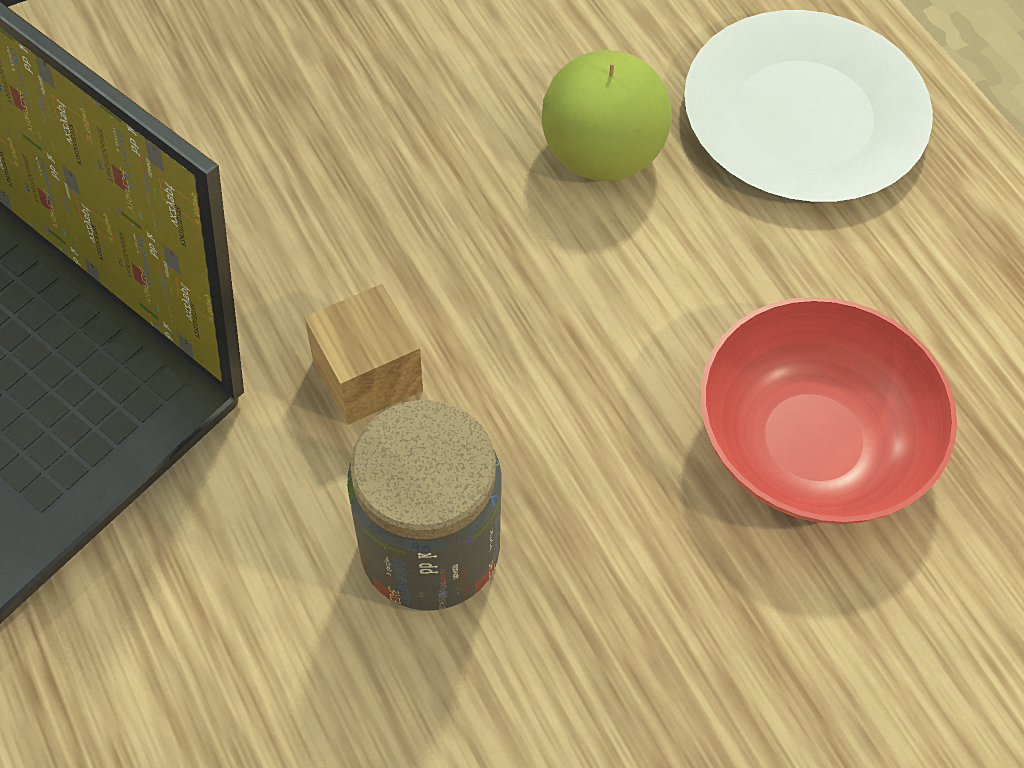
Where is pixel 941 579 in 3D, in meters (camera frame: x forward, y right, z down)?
(0.810, 0.243, 0.110)

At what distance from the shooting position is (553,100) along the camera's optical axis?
2.954ft

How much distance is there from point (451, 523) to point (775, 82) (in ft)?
1.46

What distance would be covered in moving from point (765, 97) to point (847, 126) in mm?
59

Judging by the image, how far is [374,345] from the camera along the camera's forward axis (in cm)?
82.1

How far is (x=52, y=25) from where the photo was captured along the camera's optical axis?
1003 mm

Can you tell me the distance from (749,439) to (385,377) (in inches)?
8.54

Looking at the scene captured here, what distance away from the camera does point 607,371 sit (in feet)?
2.87

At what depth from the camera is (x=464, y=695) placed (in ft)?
2.54

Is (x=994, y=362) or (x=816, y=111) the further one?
(x=816, y=111)

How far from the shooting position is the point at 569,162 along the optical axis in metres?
0.91

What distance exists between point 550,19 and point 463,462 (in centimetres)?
42.2

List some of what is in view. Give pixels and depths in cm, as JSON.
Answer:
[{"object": "cube", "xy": [365, 353], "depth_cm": 81.8}, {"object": "plate", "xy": [808, 105], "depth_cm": 97.4}]

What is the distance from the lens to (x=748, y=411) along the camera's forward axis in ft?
2.80

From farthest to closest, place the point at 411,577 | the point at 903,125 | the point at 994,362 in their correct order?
1. the point at 903,125
2. the point at 994,362
3. the point at 411,577

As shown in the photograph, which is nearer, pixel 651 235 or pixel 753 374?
pixel 753 374

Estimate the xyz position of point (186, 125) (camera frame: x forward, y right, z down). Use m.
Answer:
(0.961, -0.218, -0.173)

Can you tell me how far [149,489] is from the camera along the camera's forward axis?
2.720ft
